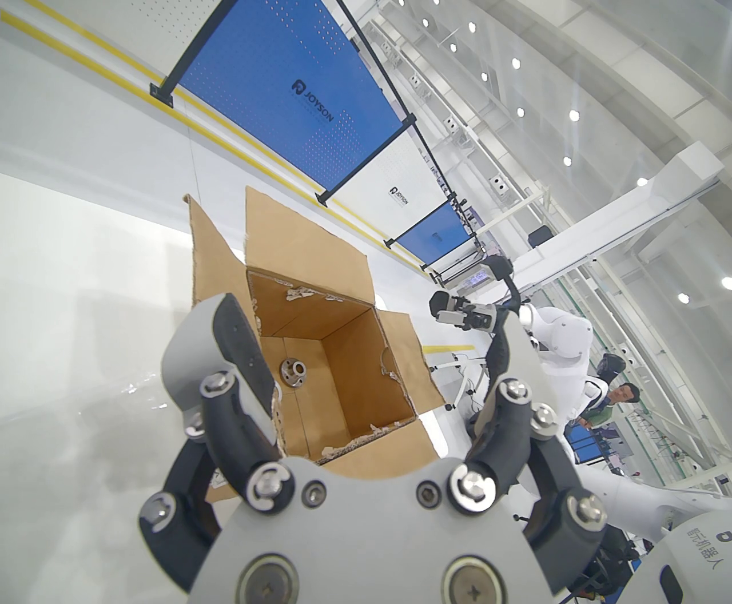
- Tell me the distance between the box seen at (310, 268) and point (592, 139). A rough figure will do.
- Looks like 6.7 metres.
- Estimate how far from the lens the box seen at (310, 268) is. A rough figure will do.
- Approximately 0.4 metres.
- Please estimate how far point (235, 99) lies from point (126, 94). A rough figure will do.
- It's about 0.6 metres.
- Tell me if point (126, 94) is beyond 0.86 metres from the camera.
- yep
- What's the as-the-crow-flies distance from point (406, 163) to point (488, 295)? A rough figure will do.
- roughly 3.6 metres
- Can you tell me whether point (517, 153) or point (380, 412) is closer to the camera?
- That's point (380, 412).
